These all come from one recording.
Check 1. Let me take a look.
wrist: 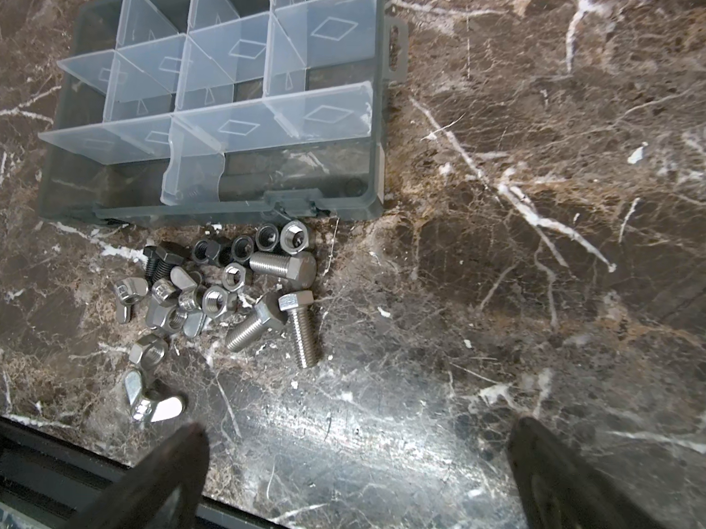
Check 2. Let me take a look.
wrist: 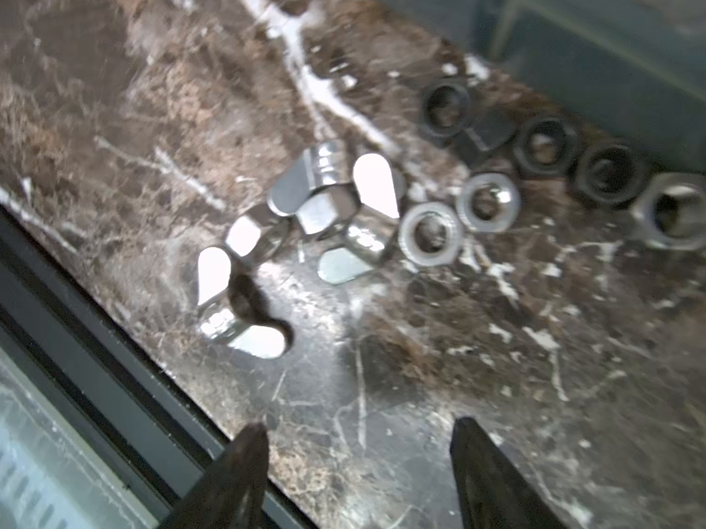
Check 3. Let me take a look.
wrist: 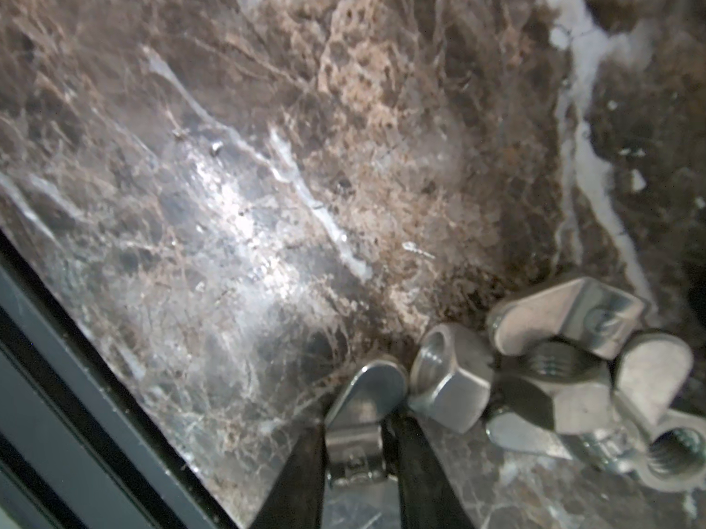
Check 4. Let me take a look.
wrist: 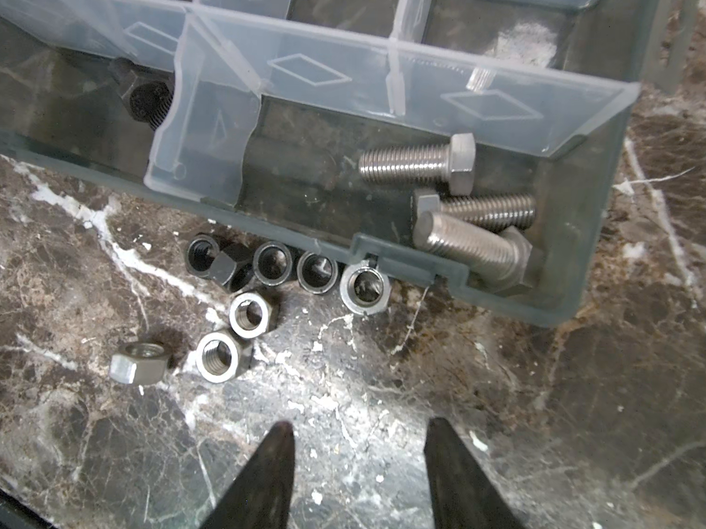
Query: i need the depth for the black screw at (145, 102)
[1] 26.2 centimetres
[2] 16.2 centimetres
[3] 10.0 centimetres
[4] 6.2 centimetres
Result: [2]
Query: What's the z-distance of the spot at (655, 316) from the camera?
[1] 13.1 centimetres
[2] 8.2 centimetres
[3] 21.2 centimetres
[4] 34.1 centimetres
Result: [1]
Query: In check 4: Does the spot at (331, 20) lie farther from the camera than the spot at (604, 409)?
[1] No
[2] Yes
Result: [2]
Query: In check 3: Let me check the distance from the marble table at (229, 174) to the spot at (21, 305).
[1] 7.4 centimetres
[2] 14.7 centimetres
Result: [1]
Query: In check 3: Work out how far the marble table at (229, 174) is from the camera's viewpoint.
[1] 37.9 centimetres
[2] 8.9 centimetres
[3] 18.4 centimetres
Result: [2]
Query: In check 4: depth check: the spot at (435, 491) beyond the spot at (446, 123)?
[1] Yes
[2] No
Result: [2]
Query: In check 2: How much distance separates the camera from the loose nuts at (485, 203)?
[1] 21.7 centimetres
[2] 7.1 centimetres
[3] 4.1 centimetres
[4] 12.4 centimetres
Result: [4]
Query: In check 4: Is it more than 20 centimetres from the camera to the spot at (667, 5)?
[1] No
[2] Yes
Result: [1]
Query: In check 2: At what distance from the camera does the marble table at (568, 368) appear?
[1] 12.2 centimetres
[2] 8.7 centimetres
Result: [1]
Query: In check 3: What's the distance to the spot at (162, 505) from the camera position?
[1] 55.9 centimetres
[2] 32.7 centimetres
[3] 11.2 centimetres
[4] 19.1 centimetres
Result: [3]
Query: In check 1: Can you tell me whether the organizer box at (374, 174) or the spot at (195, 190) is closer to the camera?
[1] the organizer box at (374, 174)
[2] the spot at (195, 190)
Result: [1]
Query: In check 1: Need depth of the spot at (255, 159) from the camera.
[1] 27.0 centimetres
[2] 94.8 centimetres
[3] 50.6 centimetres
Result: [1]
